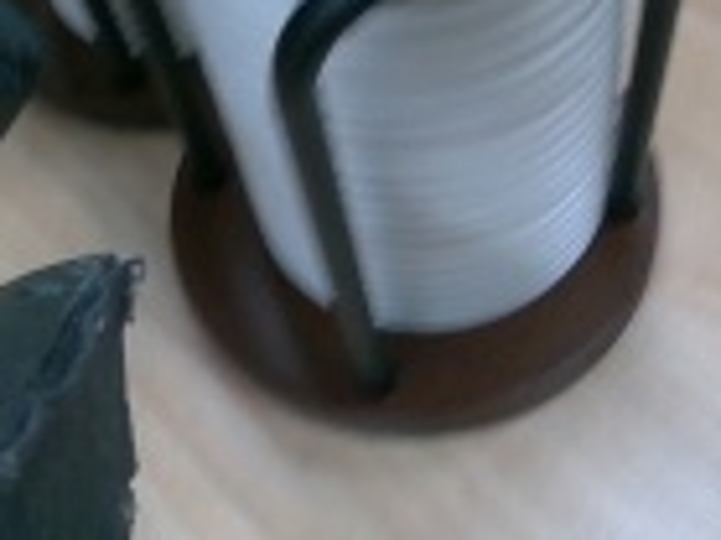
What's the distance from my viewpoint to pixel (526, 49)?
Pixel (526, 49) sits 16.7cm from the camera.
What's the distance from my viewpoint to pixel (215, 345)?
Pixel (215, 345) sits 24.8cm from the camera.
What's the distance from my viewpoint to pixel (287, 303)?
Pixel (287, 303) sits 23.8cm from the camera.
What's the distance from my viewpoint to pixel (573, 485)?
Pixel (573, 485) sits 22.3cm from the camera.
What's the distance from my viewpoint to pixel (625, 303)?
Pixel (625, 303) sits 23.1cm from the camera.
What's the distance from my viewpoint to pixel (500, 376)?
Pixel (500, 376) sits 22.5cm from the camera.
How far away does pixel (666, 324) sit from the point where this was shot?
Relative to the camera, pixel (666, 324) sits at a depth of 23.9cm.
